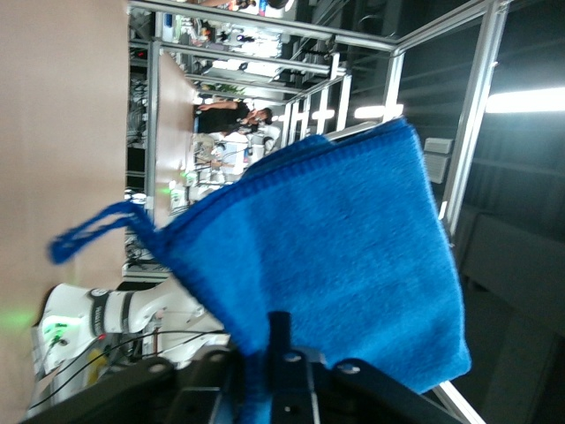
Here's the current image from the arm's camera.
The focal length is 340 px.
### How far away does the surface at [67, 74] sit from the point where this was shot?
approximately 87.9 centimeters

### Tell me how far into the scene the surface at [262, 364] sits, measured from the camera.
approximately 11.7 centimeters

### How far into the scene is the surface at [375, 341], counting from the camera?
approximately 13.9 centimeters

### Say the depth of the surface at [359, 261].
approximately 13.5 centimeters

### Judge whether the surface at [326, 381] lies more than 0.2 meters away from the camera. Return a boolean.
false

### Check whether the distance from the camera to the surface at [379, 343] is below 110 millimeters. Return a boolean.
false

